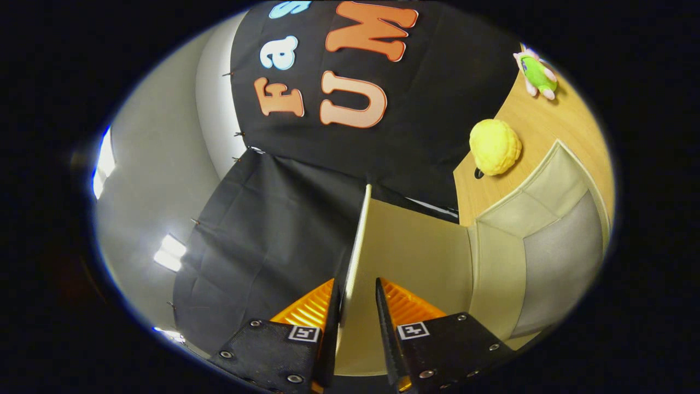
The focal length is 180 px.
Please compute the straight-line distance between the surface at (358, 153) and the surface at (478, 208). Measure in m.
0.660 m

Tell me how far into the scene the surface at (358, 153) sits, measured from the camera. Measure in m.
0.910 m

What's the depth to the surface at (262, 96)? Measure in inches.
29.5 in

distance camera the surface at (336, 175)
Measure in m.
1.027 m

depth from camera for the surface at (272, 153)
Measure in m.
1.196 m

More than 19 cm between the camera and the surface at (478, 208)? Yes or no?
yes

